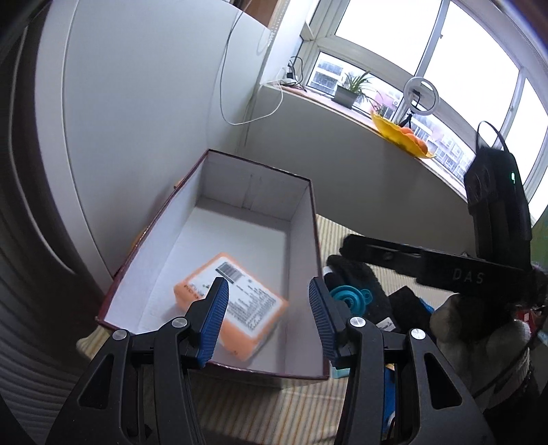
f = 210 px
> Okay, point 282,229 versus point 298,237: which one's closer to the camera?
point 298,237
> the point seen at 154,102 further from lens than point 171,103
no
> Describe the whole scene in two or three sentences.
An open box with a pale interior sits on a light striped surface, holding an orange and white package with a barcode label. Black gripper fingers reach in from the bottom edge, and a black mechanical device and a pale gloved hand are on the right beside a clutter of dark and blue items. Behind them are a pale curved panel and a row of slanted windows with a plant on the sill.
> i need the depth for the potted plant seen at 349,91
Give it in cm. No need to be exact.
~99 cm
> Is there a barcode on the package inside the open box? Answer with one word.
Yes
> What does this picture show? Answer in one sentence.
It shows black gripper fingers in front of an open box containing an orange and white package, with a black mechanical device to the right and windows in the background.
> Report the point-to-point distance between point 298,237 and the potted plant seen at 349,91. Give it in cm. No need to be exact.
~114 cm
